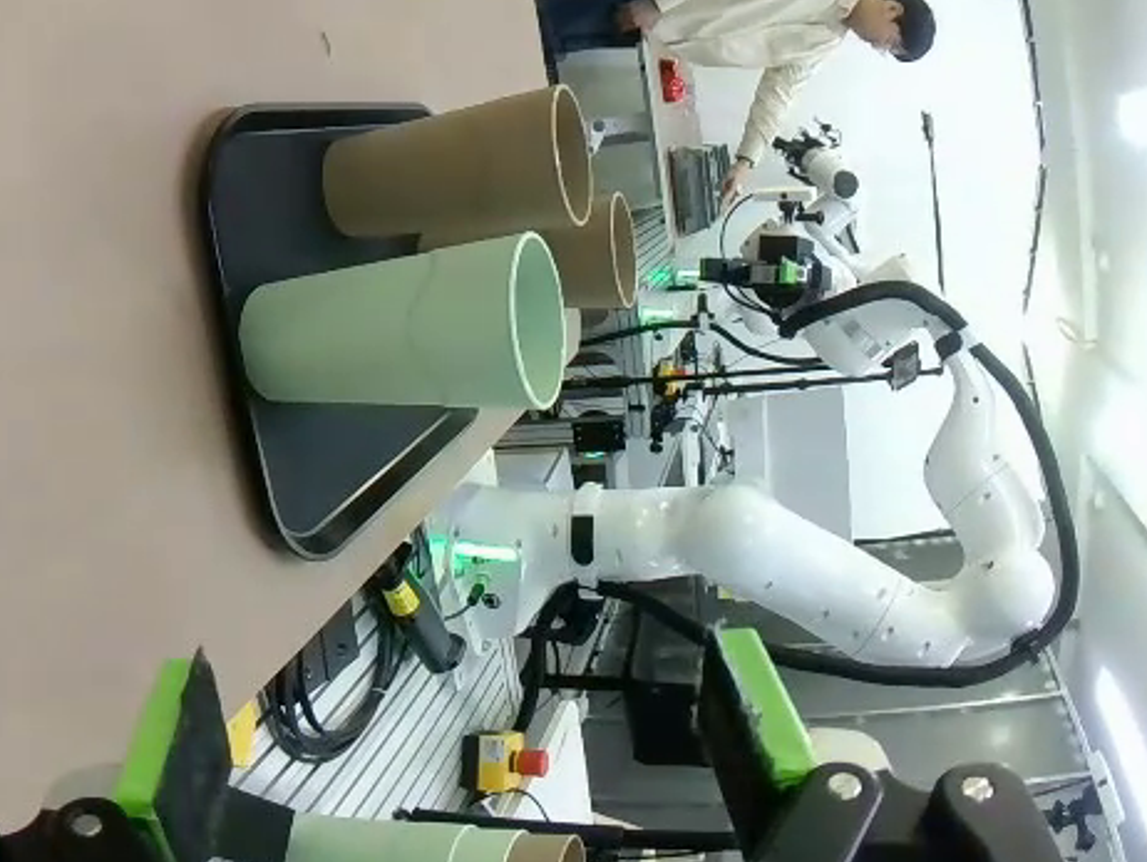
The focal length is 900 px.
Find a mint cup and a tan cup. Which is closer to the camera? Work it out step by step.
Mint cup: pixel (410, 321), depth ≈ 42.0 cm
Tan cup: pixel (458, 160), depth ≈ 51.5 cm
Depths: 42.0 < 51.5
Answer: mint cup
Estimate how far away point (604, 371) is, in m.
2.662
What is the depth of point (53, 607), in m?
0.334
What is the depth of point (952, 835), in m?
0.080
